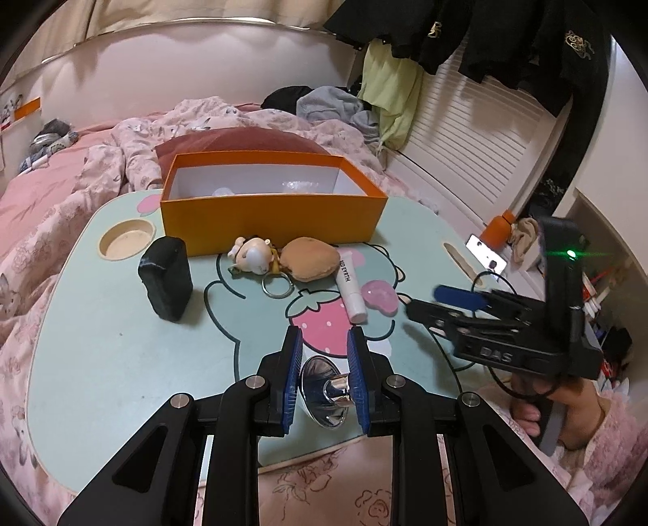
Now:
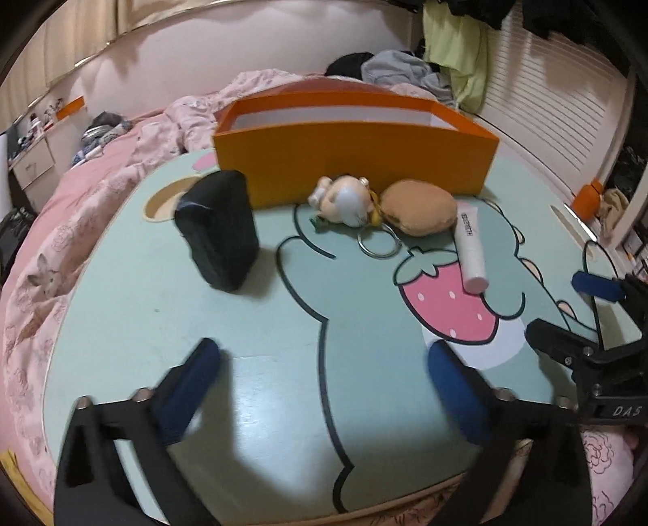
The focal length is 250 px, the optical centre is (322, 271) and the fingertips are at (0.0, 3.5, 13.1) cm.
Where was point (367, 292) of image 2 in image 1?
[266, 322]
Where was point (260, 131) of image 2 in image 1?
[194, 201]
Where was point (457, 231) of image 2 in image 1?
[337, 276]
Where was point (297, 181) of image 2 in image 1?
[220, 238]
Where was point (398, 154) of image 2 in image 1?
[297, 218]
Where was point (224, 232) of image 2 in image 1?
[172, 283]
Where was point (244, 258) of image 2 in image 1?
[183, 298]
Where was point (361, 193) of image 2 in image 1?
[264, 251]
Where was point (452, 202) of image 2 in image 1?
[334, 255]
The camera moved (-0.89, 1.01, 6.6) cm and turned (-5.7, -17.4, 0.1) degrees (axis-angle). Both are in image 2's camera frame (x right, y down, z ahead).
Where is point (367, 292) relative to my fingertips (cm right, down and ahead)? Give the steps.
Match in image 1: (266, 322)
Lens distortion: too large to triangulate
Depth by eye: about 13.7 cm
Right of the camera = (x - centre x) * depth / focal length = (367 - 322) * 13.7 / 250 = 2.5 cm
Down from the camera = (y - centre y) * depth / focal length = (292 - 271) * 13.7 / 250 = 1.2 cm
From the fingertips = (right, down, depth) - fingertips = (2.5, 1.2, 13.7) - (0.0, 3.5, 13.1) = (2.5, -2.3, 0.6) cm
Between the fingers? no
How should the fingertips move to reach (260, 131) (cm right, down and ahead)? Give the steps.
Match in image 1: (194, 201)
Lens distortion: too large to triangulate
Depth by eye: about 13.7 cm
Right of the camera: about -3.9 cm
Down from the camera: about -8.9 cm
From the fingertips = (right, down, depth) - fingertips = (-3.9, -8.9, 13.7) - (0.0, 3.5, 13.1) = (-3.9, -12.4, 0.6) cm
Between the fingers? no
